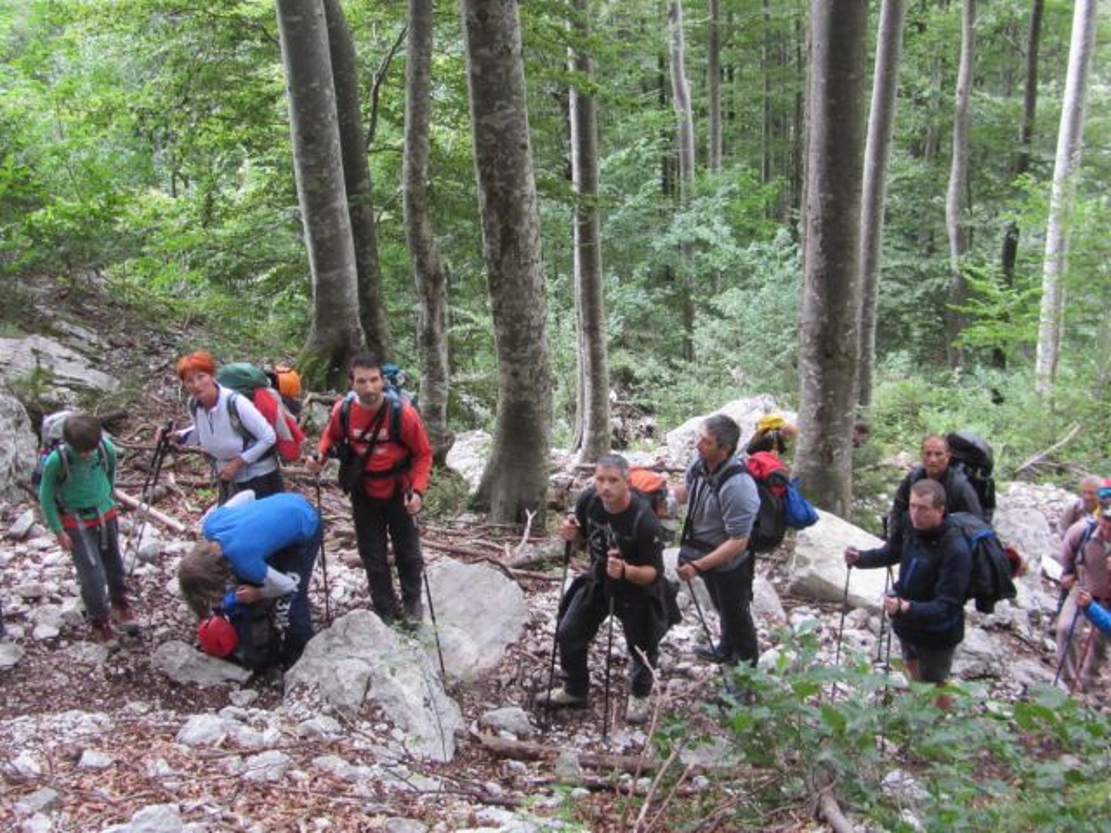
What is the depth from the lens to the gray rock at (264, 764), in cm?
422.7
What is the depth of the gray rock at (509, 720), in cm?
542.6
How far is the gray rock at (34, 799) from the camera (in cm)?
372.0
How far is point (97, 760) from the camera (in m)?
4.164
